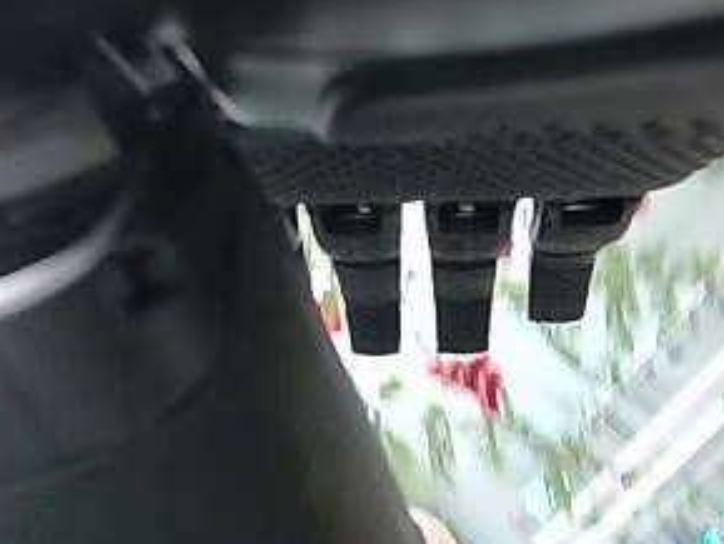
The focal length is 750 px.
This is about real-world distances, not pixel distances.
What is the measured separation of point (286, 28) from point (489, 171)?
31mm

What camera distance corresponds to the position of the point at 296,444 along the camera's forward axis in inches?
2.55

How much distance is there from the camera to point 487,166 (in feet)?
0.26

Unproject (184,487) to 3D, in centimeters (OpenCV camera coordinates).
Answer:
(-1.4, 1.7, 5.9)

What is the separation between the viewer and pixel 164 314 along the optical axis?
0.06 metres

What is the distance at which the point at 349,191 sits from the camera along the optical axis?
0.299 ft

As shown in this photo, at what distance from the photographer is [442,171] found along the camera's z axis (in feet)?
0.27

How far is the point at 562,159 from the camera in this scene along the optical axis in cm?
7.6

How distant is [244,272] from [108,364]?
0.01m

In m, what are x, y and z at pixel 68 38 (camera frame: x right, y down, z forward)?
(-0.020, -0.016, 0.057)

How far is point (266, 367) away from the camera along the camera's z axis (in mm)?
64

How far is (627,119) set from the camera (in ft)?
0.22

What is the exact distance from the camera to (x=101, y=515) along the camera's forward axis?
0.190 ft

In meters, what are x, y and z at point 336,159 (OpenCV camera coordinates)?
(-0.002, -0.011, 0.082)
